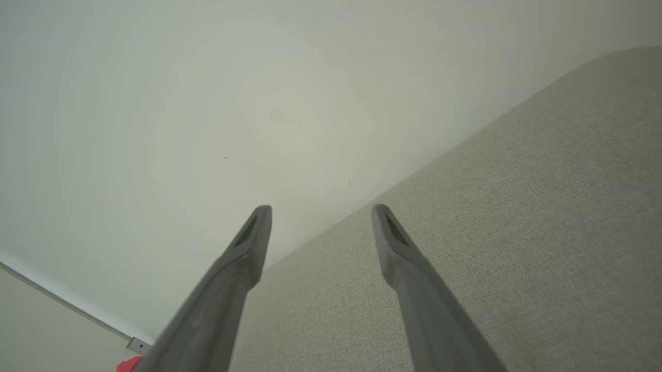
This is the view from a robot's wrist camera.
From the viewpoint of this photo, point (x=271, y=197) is 25 inches away.
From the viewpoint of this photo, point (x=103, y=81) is 21 inches away.
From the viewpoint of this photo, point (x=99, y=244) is 30 inches away.
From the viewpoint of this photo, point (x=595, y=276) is 7 inches away.
